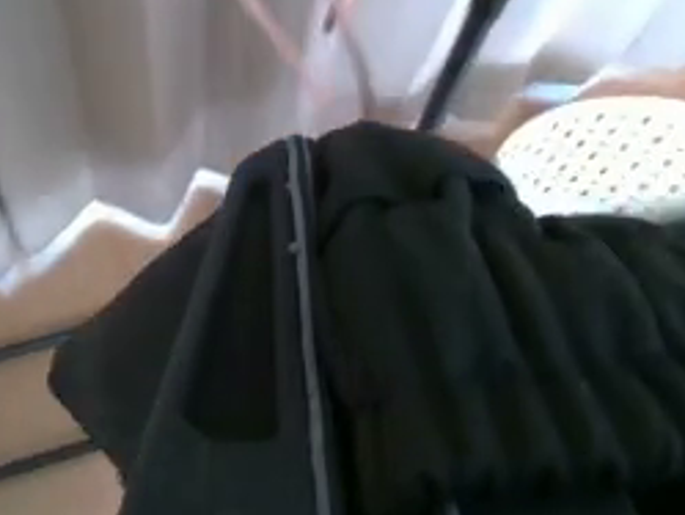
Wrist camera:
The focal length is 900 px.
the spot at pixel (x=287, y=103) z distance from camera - 49 inches
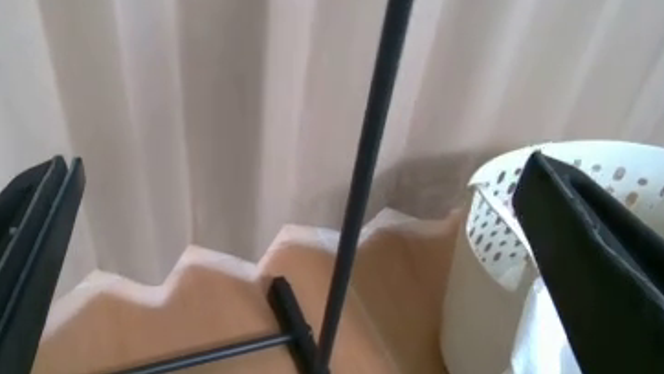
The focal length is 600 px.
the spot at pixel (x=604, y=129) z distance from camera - 50 inches
